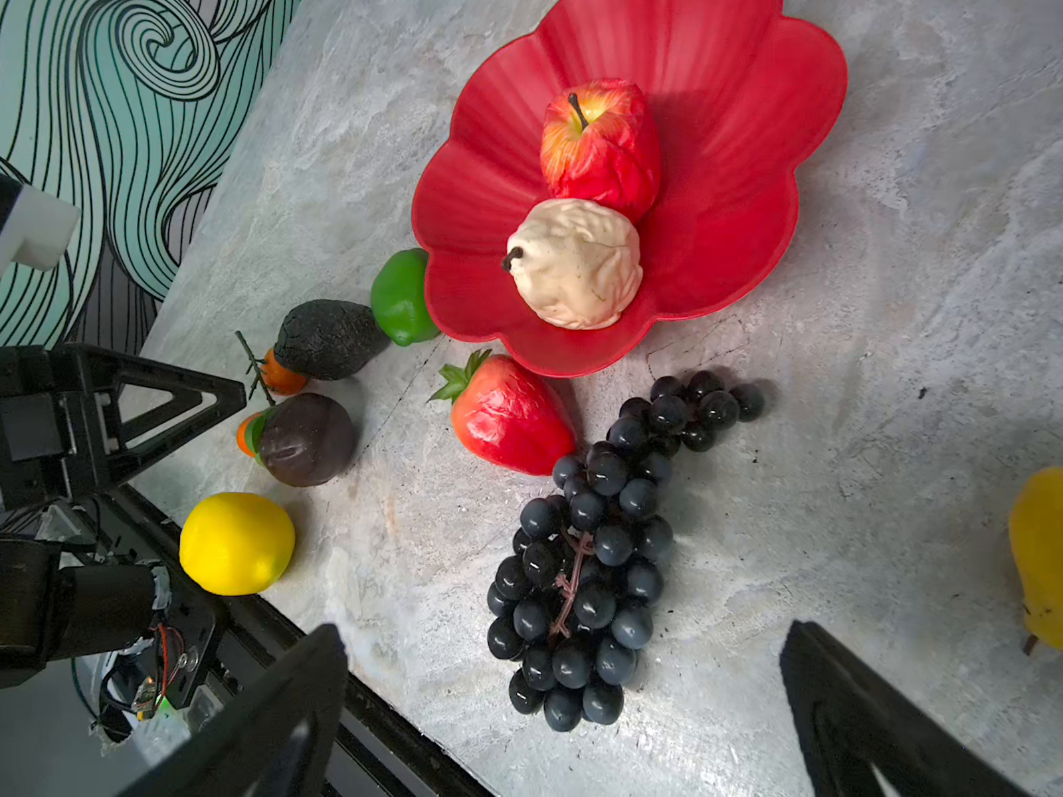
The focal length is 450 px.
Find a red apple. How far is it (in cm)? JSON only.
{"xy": [600, 145], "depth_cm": 23.1}
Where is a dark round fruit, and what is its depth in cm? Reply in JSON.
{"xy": [604, 699], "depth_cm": 19.6}
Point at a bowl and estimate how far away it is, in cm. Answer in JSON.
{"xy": [737, 70], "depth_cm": 25.7}
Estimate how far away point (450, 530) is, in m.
0.290
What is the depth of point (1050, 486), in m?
0.151
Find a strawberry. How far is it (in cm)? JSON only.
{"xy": [511, 424], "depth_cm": 24.2}
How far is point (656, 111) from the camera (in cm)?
30.2
